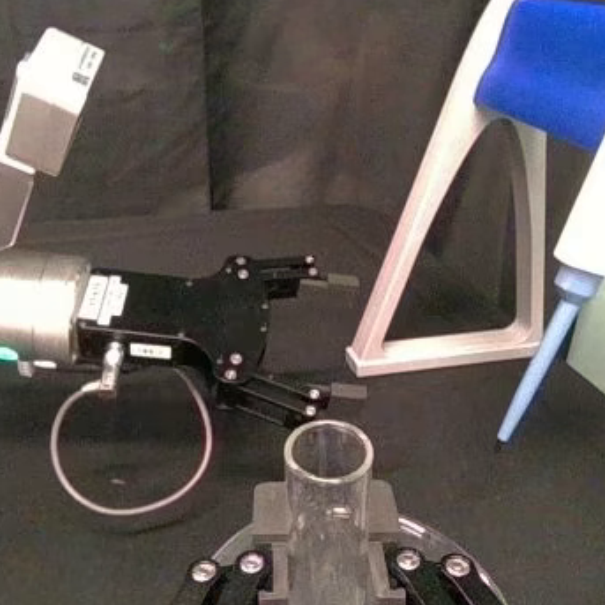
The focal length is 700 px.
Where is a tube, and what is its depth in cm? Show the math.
Location: (328, 455)
Edge pixels: (290, 532), (367, 532)
Size in the image = 367 − 290 = 77 px
Physical size ≈ 1.5 cm
Distance from the camera = focal length × physical size / size in the image = 700 × 1.5 / 77 = 13.6 cm
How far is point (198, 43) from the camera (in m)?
0.71
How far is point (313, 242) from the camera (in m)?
0.75
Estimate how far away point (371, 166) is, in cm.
84.6
